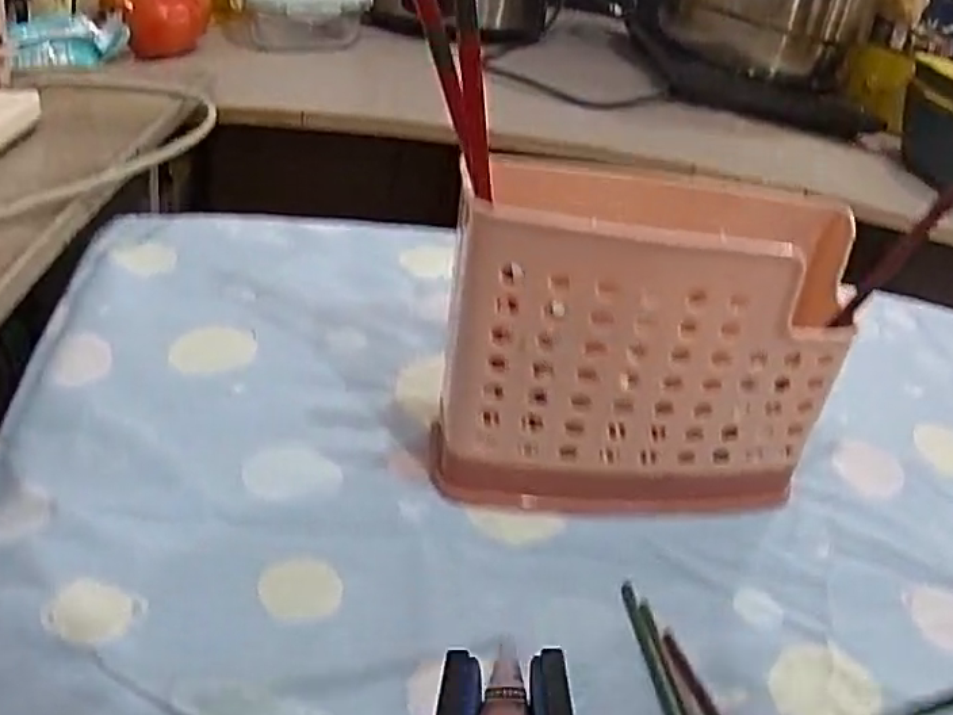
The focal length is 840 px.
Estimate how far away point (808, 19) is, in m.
0.826
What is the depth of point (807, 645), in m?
0.349
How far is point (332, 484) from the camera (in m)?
0.385
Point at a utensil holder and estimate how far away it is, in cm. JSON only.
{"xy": [640, 344], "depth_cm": 34.2}
